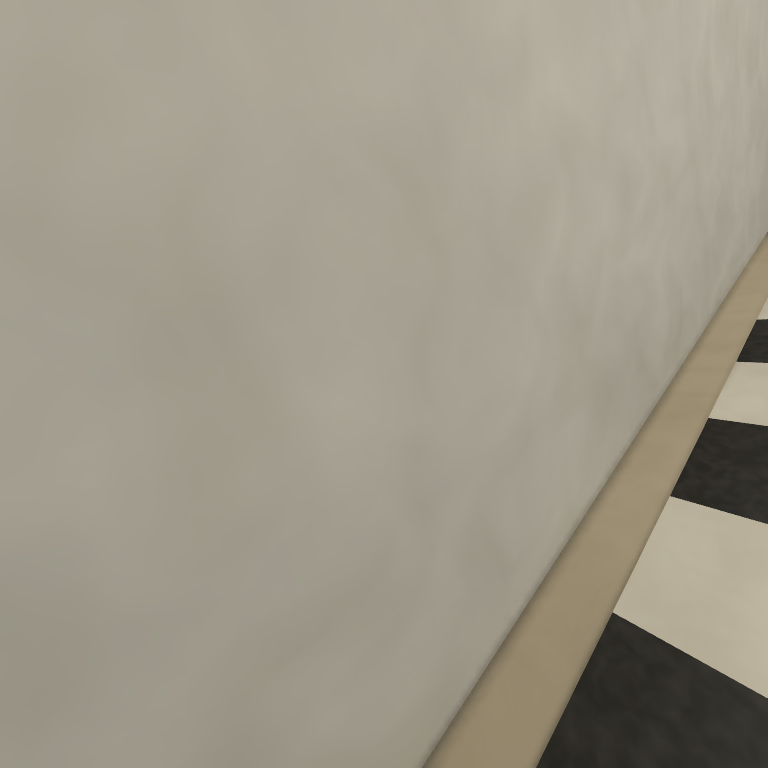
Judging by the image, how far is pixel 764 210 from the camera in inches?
111.26

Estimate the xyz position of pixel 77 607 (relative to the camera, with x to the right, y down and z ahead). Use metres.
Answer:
(-0.366, 0.267, 0.417)

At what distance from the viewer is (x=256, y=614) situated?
1.820ft

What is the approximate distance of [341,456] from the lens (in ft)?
2.034

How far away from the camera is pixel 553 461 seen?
1102 millimetres

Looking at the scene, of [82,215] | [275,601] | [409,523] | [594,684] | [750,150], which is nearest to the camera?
[82,215]

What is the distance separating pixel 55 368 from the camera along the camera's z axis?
383 millimetres

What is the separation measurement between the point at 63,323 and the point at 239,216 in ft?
0.799

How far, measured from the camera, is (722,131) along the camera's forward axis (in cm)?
185.6

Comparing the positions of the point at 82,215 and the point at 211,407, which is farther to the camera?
the point at 211,407

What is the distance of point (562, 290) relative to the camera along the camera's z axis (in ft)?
3.359

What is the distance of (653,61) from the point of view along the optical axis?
123.7 centimetres

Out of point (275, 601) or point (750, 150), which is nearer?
point (275, 601)

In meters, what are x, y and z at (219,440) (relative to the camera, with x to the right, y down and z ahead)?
(-0.233, 0.080, 0.493)

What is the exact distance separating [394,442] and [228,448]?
31.0 cm

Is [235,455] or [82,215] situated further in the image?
[235,455]

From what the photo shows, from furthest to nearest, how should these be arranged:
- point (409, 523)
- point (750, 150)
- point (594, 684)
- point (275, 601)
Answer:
point (750, 150)
point (594, 684)
point (409, 523)
point (275, 601)

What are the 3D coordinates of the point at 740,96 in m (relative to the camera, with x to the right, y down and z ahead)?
(2.044, -1.648, 2.002)

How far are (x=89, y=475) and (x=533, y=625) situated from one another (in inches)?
46.51

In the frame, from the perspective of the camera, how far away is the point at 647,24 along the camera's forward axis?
3.862ft

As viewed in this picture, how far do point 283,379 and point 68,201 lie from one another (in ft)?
1.021

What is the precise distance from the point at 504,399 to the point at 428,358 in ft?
0.982

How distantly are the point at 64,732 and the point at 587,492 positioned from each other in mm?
1429
